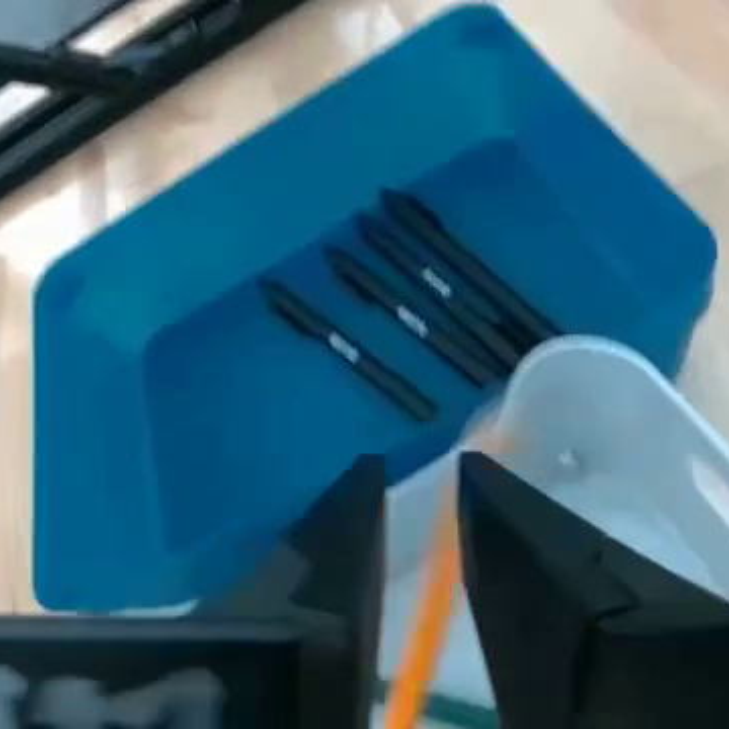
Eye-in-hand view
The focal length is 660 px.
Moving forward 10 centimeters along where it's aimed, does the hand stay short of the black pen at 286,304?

Yes.

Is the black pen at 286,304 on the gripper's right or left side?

Left.

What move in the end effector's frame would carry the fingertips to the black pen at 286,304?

4.5 centimeters left; 3.0 centimeters down; 22.2 centimeters forward.

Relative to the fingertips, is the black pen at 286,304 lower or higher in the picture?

Higher.

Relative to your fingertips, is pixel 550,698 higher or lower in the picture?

Lower.

